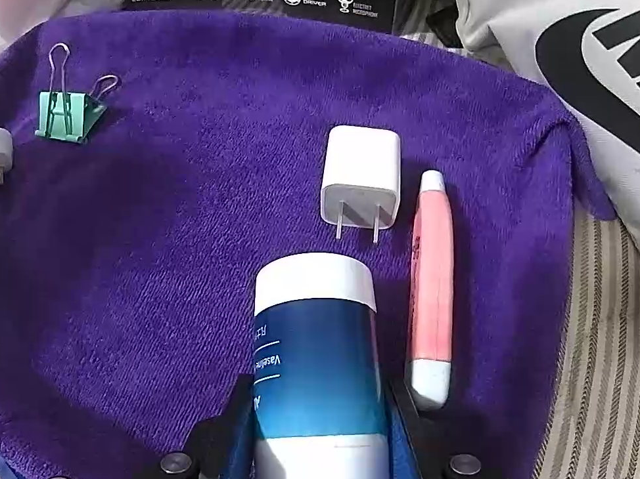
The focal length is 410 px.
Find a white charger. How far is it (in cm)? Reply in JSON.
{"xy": [363, 173], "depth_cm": 13.0}
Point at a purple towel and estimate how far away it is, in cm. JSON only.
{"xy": [156, 258], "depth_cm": 14.7}
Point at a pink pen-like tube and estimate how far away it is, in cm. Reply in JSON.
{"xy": [432, 291], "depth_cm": 12.4}
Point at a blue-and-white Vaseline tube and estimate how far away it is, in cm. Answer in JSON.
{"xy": [313, 363], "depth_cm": 9.6}
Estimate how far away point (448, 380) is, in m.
0.113
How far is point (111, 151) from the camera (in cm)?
17.1
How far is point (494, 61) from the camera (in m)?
0.173
